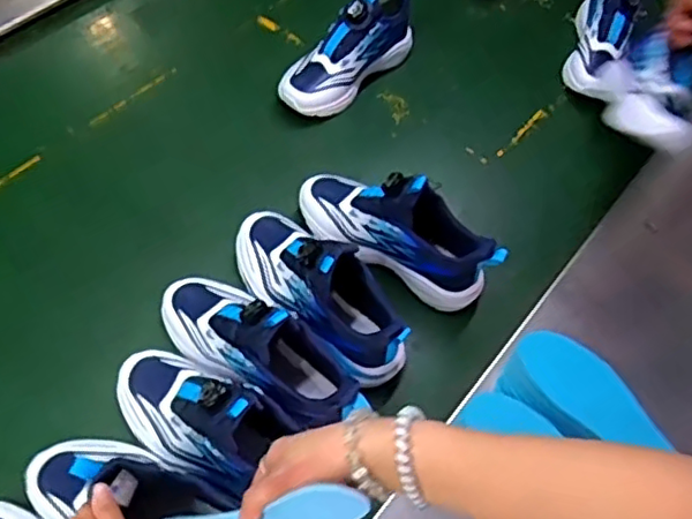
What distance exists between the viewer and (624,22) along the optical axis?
0.956 meters

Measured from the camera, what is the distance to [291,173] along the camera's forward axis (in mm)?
914

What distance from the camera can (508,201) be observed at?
3.032 ft

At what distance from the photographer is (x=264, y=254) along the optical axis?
759 mm

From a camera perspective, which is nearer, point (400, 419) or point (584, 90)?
point (400, 419)

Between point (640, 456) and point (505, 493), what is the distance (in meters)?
0.081

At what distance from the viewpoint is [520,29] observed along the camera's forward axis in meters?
1.047

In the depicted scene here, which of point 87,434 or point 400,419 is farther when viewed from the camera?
point 87,434

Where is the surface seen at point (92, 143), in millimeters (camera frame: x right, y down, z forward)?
(-332, -152, 888)

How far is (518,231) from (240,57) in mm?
469

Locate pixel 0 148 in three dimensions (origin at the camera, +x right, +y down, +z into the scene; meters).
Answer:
(-0.432, -0.139, 0.848)

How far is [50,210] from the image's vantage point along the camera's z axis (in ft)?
2.715

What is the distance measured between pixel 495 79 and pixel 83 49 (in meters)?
0.591

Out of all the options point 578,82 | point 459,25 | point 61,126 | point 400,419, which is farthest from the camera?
point 459,25

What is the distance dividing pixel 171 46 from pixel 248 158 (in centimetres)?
21.4

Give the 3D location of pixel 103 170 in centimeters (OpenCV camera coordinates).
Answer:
(-31.5, -11.6, 87.8)

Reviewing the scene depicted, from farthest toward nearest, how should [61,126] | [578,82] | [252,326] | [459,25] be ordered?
[459,25] → [578,82] → [61,126] → [252,326]

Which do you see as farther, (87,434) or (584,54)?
(584,54)

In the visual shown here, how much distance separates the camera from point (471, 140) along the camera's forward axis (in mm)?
938

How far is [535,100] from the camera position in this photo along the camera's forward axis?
3.210 feet

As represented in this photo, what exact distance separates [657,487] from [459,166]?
0.606 metres

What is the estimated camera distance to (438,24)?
1.071m

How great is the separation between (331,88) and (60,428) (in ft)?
1.736
